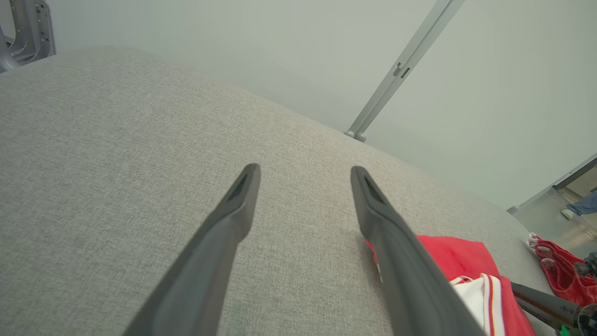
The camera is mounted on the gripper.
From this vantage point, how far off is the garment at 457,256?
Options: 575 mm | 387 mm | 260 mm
260 mm
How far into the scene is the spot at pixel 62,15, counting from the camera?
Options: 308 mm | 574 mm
574 mm
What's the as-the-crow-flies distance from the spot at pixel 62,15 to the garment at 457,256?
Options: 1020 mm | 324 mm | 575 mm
1020 mm
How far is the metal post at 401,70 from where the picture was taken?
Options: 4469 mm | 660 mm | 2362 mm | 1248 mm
660 mm
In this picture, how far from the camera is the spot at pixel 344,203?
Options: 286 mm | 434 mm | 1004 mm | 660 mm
286 mm
